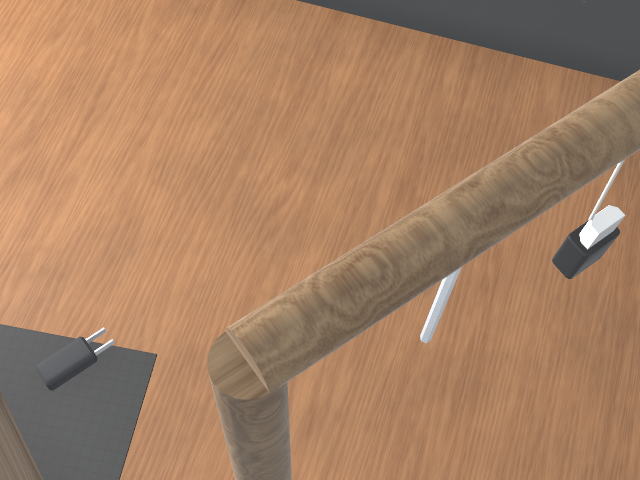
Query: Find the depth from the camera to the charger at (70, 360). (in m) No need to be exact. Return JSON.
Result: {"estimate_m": 0.72}
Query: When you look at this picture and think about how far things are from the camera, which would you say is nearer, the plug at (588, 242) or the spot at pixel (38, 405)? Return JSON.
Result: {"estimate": "plug at (588, 242)"}
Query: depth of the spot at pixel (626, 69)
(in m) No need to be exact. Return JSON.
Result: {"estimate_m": 0.87}
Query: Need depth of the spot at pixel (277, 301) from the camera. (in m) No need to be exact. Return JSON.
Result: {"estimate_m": 0.28}
